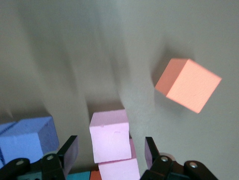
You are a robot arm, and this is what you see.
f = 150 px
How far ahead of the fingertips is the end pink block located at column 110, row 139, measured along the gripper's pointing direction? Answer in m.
0.043
